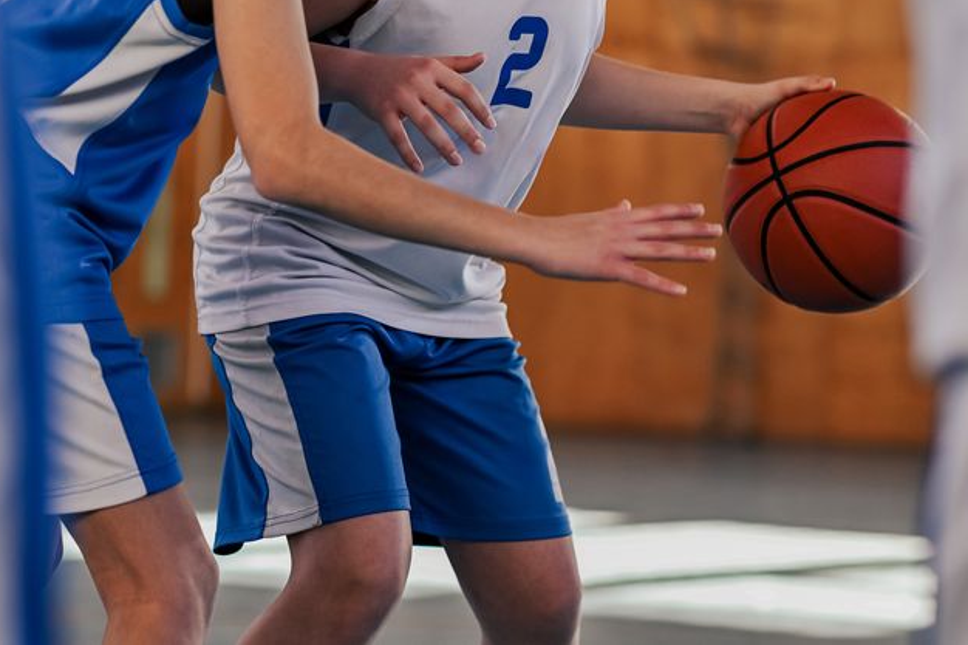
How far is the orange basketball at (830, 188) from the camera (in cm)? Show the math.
Edges: (822, 89), (822, 313)
True size: about 32.7 cm
Size in the image = 313 - 89 = 224 px
Focal length: about 3890 px
Depth = focal length * true size / size in the image = 3890 * 32.7 / 224 = 567.9 cm
